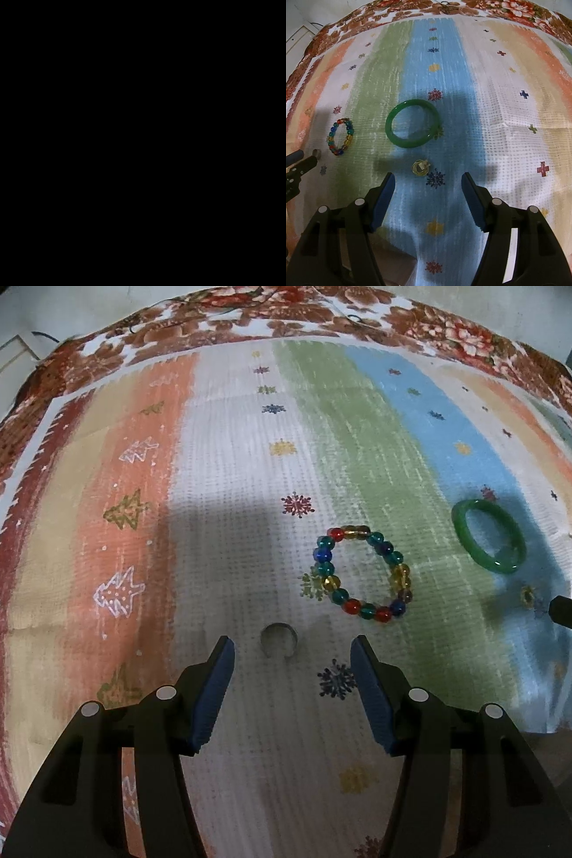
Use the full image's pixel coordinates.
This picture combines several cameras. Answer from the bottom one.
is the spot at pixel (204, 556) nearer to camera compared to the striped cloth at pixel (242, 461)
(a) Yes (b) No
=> (a) Yes
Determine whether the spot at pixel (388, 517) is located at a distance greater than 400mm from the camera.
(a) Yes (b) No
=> (b) No
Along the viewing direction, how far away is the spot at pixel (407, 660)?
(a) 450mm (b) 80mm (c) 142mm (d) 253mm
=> (c) 142mm
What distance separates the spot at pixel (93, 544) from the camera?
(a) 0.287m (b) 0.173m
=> (b) 0.173m
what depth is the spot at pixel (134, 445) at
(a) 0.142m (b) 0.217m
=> (b) 0.217m
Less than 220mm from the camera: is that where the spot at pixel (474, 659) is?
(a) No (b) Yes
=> (b) Yes
